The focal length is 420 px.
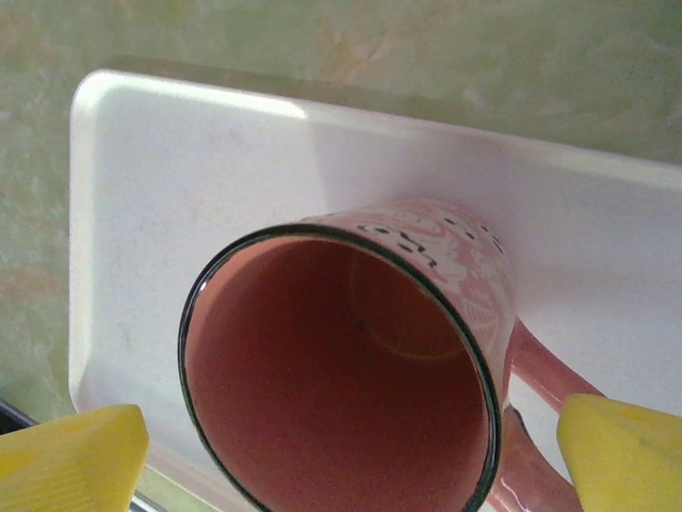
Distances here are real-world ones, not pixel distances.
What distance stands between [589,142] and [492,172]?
0.039m

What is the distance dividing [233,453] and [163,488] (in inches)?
10.47

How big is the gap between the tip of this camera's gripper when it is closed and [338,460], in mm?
45

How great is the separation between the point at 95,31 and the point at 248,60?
0.124m

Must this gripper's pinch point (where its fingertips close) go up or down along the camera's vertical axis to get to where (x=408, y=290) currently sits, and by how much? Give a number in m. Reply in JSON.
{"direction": "up", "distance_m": 0.020}

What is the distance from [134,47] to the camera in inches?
10.11

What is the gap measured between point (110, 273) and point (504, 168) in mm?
272

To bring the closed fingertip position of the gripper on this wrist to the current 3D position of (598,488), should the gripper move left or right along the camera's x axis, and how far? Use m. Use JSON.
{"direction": "right", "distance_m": 0.048}

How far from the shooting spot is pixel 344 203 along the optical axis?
21.5 centimetres

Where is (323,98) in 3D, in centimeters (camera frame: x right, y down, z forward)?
(-1.1, -8.1, 21.2)

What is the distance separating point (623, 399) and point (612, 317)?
0.122 feet

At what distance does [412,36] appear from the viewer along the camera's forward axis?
190 millimetres

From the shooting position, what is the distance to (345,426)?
14.4 cm

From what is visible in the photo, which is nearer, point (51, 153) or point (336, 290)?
point (336, 290)

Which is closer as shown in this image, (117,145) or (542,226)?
(542,226)

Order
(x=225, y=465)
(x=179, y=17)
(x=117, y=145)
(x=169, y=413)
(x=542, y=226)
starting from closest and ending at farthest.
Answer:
(x=225, y=465), (x=542, y=226), (x=179, y=17), (x=117, y=145), (x=169, y=413)

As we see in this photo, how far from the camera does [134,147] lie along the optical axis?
0.268 metres

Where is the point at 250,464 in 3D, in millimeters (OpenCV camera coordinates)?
(-27, 60, 118)

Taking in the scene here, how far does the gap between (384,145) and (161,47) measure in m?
0.156

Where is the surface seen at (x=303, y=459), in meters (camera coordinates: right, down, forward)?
(-0.012, 0.062, 0.126)

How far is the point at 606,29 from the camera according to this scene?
6.30 inches

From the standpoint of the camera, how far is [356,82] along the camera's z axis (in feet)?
0.669

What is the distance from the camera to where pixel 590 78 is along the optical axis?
165 mm

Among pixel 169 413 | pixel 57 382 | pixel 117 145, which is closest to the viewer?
pixel 117 145

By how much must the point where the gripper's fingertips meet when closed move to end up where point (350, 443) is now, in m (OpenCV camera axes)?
(0.000, 0.025, 0.044)

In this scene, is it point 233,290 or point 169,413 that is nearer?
point 233,290

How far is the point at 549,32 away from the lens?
168 millimetres
